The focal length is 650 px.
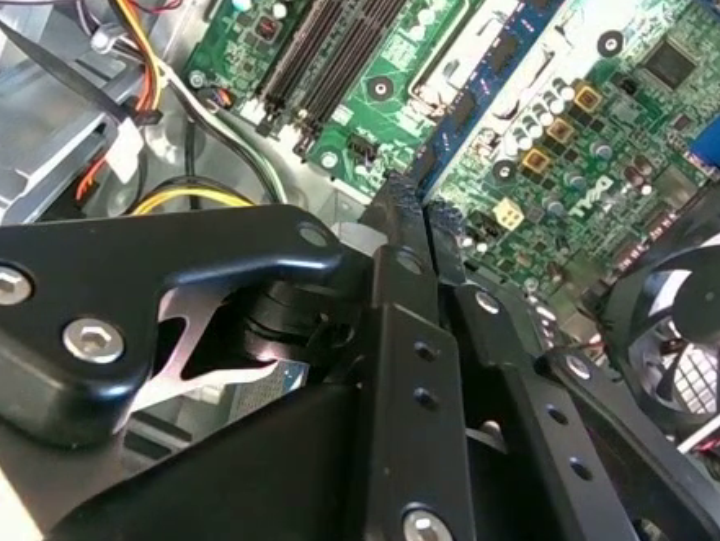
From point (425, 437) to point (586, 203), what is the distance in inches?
11.14

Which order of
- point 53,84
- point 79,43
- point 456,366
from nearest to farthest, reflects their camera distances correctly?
point 456,366
point 53,84
point 79,43

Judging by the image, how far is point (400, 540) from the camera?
0.201ft

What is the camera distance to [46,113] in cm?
21.5

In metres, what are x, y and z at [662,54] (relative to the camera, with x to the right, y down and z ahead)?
(0.137, -0.098, 0.291)

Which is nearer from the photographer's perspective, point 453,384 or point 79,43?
point 453,384

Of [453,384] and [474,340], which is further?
[474,340]

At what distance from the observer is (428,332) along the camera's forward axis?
0.098 meters

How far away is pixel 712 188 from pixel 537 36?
99 mm

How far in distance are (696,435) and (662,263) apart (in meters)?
0.089

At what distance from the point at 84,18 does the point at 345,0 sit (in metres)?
0.106

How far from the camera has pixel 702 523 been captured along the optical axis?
0.089m

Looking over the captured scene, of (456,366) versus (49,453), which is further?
(456,366)

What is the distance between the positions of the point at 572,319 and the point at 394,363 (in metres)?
0.275

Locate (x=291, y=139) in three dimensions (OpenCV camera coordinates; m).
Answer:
(-0.032, -0.061, 0.305)

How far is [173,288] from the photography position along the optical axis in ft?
0.292

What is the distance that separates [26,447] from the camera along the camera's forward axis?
69mm

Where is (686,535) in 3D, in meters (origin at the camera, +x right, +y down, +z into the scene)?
(0.046, 0.037, 0.091)

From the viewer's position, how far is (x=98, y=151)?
293 mm

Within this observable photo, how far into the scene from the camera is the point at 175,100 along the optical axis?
0.312 metres

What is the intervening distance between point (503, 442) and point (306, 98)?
0.770 feet

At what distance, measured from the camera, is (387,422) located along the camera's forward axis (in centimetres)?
7.5

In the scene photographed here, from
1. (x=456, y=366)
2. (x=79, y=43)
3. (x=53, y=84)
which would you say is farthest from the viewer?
(x=79, y=43)
